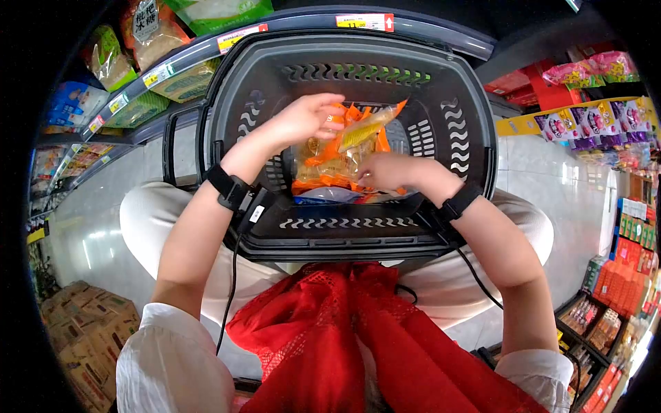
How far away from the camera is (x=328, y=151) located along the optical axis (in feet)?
1.14

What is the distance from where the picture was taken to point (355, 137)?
38.7cm

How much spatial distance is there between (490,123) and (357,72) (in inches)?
10.88

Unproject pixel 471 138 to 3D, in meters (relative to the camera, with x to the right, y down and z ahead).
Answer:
(0.242, -0.166, 0.349)

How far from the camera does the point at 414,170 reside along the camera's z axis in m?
0.26

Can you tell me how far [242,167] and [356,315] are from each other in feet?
0.77

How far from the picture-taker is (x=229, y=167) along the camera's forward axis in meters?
0.20

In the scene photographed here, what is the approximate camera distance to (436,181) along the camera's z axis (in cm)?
24.7

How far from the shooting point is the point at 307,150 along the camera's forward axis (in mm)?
460

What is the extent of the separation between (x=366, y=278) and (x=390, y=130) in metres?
0.48

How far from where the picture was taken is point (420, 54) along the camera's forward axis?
0.905 feet

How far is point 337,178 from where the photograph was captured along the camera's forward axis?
0.47 m

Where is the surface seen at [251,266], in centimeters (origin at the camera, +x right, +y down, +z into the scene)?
(-15.6, 7.1, 30.6)

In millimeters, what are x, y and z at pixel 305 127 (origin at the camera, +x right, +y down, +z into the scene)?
(-54, -114, 234)

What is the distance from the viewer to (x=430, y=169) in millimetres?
252
